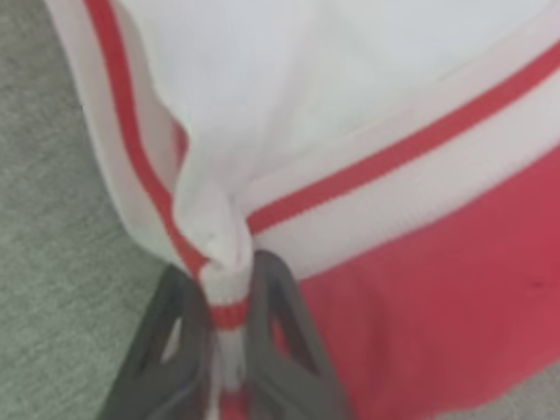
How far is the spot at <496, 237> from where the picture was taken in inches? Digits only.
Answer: 5
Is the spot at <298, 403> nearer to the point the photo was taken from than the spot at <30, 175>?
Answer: Yes.
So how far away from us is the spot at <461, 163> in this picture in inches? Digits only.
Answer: 5
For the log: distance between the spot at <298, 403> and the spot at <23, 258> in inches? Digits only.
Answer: 2
